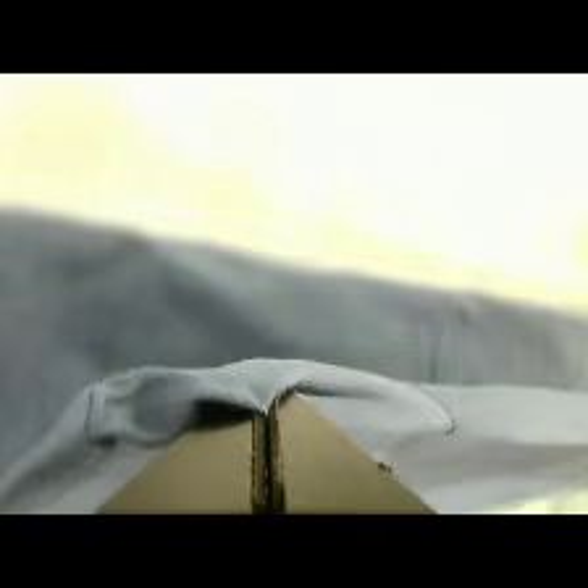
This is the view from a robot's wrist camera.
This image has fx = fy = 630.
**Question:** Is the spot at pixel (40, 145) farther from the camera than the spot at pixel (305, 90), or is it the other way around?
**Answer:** The spot at pixel (305, 90).

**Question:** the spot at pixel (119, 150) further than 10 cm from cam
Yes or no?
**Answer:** Yes.

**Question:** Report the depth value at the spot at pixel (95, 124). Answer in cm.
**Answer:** 22.5 cm.

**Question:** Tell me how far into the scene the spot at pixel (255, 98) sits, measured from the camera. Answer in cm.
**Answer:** 27.0 cm.

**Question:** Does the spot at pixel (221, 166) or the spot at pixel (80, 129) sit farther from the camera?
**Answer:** The spot at pixel (221, 166).

